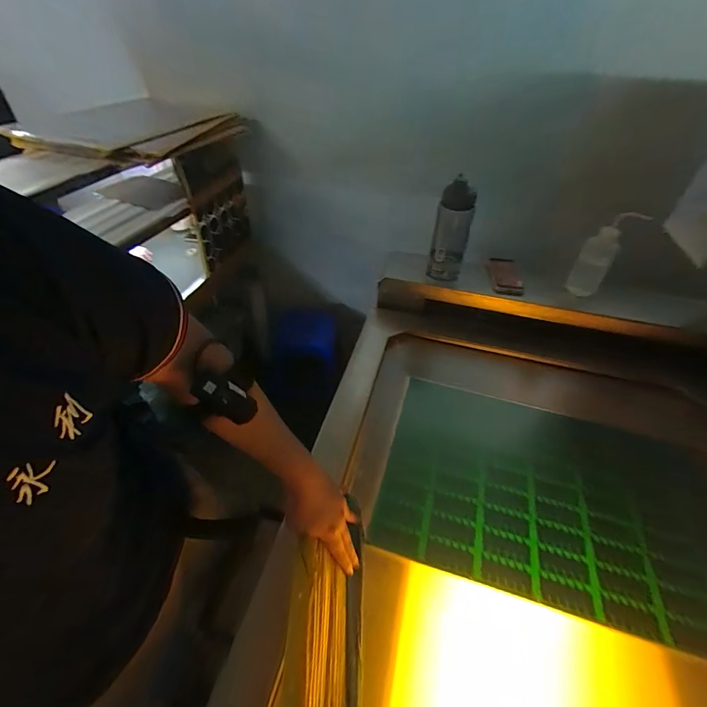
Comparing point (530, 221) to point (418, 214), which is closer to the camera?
point (530, 221)

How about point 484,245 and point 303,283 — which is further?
point 303,283

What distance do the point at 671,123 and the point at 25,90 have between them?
2.002m

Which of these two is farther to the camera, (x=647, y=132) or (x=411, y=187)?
(x=411, y=187)

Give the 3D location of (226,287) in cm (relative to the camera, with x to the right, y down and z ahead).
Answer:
(-67.7, -35.1, 194.6)

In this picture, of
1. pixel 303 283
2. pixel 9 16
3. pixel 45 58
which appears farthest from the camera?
pixel 303 283

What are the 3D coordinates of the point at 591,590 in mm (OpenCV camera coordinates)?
(372, 370, 571)

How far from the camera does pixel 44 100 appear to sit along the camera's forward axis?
3.953 feet

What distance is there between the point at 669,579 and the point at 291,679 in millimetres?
607

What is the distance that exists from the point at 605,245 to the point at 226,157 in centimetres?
138.2

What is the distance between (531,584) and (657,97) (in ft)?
4.362

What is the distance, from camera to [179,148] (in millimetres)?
1085

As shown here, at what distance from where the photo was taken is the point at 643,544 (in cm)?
62.5

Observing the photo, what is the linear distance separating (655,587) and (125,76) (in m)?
1.852

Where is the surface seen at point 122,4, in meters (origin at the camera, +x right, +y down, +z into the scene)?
(-0.612, -0.926, 0.971)

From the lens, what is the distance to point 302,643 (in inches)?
16.63

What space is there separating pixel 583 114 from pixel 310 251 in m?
1.187

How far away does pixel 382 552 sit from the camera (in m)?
0.598

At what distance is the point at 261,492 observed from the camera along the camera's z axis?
65.0 centimetres

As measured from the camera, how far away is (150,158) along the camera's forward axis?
101.7cm

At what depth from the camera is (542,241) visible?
4.800ft

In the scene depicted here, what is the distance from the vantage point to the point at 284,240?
1.829m

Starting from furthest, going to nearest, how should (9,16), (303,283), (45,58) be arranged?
(303,283)
(45,58)
(9,16)
